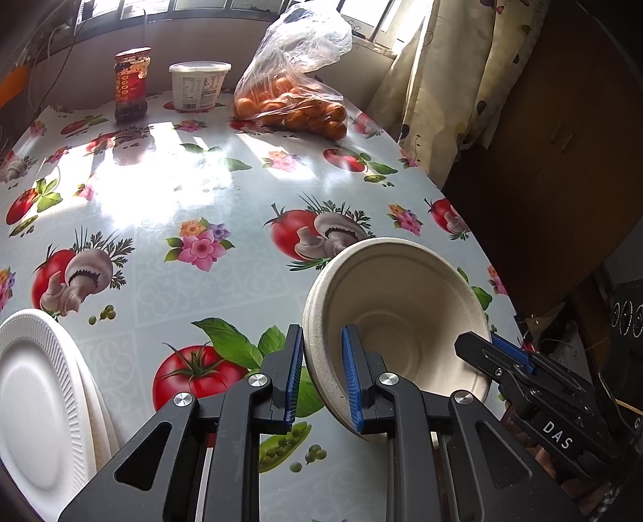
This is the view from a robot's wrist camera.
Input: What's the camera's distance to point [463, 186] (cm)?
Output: 86.7 centimetres
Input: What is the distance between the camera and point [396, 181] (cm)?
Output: 36.4 centimetres
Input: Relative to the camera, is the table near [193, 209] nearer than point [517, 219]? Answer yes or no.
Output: Yes
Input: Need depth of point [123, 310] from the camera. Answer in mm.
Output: 134 millimetres
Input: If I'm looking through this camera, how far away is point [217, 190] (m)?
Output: 0.230 metres
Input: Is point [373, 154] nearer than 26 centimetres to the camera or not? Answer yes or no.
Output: No
